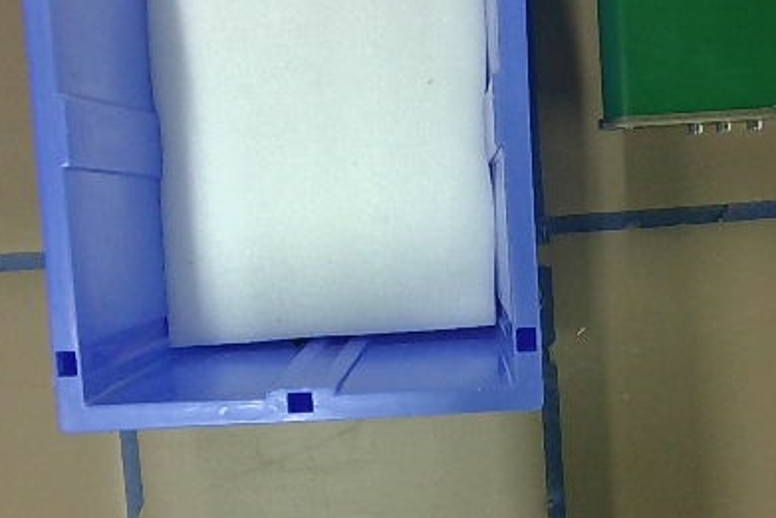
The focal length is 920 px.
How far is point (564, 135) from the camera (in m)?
0.512
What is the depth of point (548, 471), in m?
0.530
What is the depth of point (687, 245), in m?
0.517
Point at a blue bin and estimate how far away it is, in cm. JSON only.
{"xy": [120, 378], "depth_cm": 41.9}
